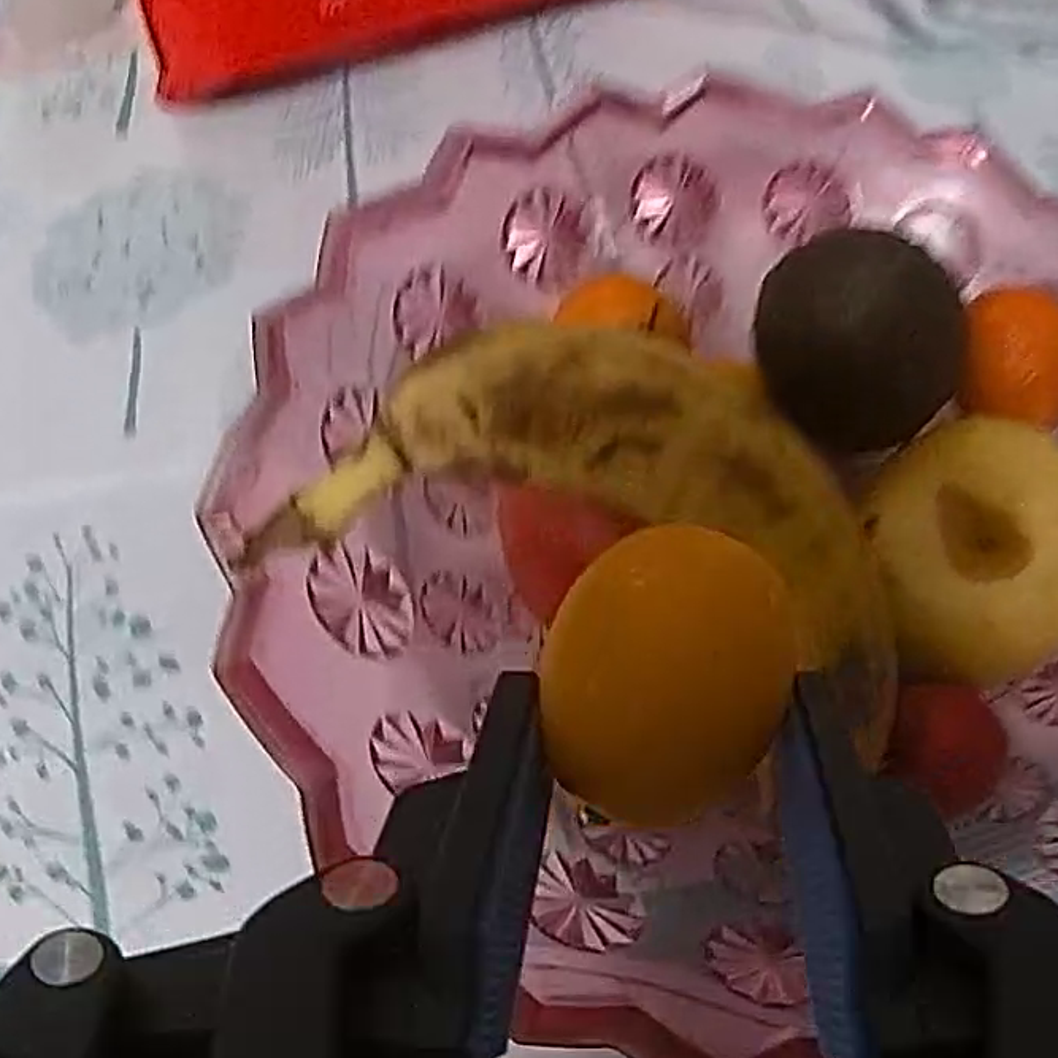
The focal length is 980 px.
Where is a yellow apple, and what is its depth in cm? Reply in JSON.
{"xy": [987, 551], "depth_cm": 22.7}
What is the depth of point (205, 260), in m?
0.32
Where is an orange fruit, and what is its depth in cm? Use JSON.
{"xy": [670, 670], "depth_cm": 10.4}
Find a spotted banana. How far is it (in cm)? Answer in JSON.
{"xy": [590, 414], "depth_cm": 18.1}
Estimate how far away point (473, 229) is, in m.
0.27
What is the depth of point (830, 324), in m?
0.23
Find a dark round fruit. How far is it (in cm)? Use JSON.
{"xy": [860, 343], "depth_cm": 23.2}
